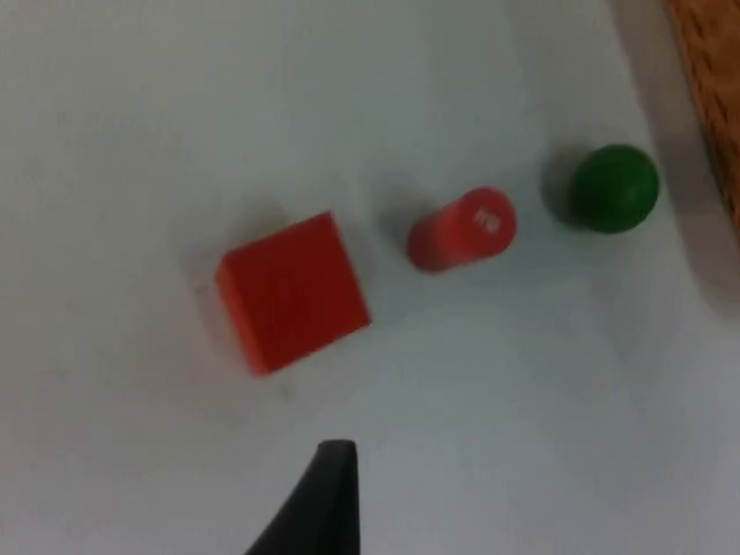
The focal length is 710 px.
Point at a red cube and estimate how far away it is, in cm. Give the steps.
Pixel: (293, 293)
Edge pixels: (230, 320), (353, 268)
Size in the image = √((353 - 230)² + (320 - 268)²) = 134 px
Physical size ≈ 5.5 cm
Distance from the camera = focal length × physical size / size in the image = 710 × 5.5 / 134 = 29.1 cm
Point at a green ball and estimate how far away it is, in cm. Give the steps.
Pixel: (615, 189)
Edge pixels: (567, 187), (659, 190)
Size in the image = √((659 - 567)² + (190 - 187)²) = 92 px
Physical size ≈ 4.4 cm
Distance from the camera = focal length × physical size / size in the image = 710 × 4.4 / 92 = 34.0 cm
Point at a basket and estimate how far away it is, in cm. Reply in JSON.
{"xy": [708, 81], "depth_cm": 39.6}
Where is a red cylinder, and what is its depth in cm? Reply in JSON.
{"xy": [464, 228], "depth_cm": 28.5}
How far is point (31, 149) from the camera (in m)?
0.313
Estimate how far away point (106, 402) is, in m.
0.307
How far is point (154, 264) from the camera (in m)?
0.320
